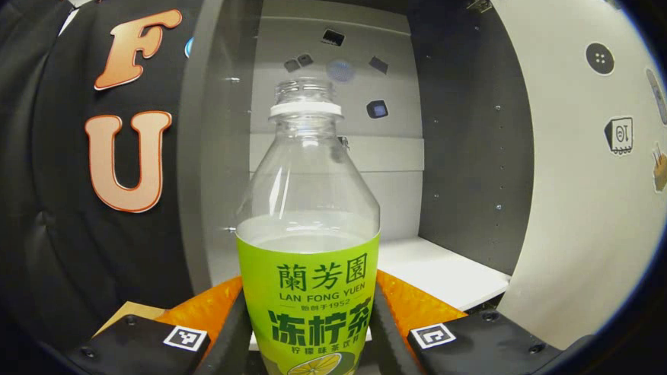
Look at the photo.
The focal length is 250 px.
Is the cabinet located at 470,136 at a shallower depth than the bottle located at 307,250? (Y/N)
N.

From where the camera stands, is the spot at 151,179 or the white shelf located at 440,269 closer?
The white shelf located at 440,269.

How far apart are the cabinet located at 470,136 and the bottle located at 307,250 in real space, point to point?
35.9 centimetres.

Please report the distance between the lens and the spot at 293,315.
9.0 centimetres.

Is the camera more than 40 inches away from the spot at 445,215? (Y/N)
N.

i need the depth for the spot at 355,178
10.8 centimetres.

